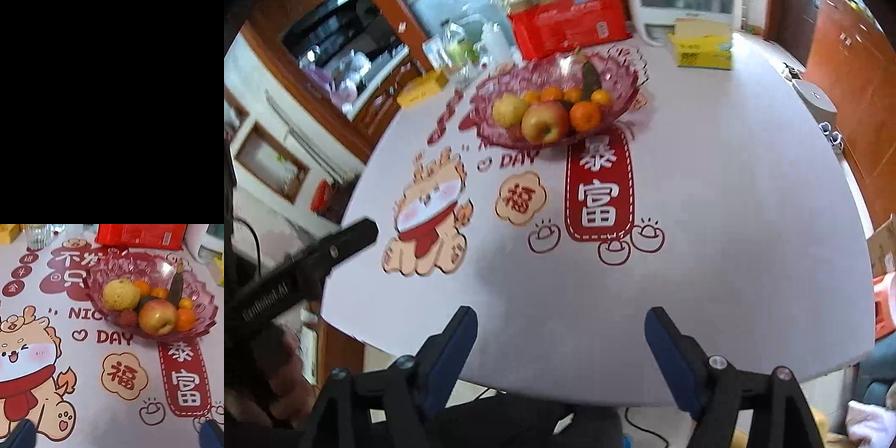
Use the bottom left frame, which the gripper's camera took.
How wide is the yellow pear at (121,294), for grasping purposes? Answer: 6.8 centimetres.
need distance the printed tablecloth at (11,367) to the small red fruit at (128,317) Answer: 22.0 centimetres.
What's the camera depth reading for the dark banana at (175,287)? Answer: 43.5 centimetres.
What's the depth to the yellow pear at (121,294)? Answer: 35.4 centimetres.
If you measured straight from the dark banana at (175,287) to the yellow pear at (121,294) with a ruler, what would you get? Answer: 15.3 centimetres.
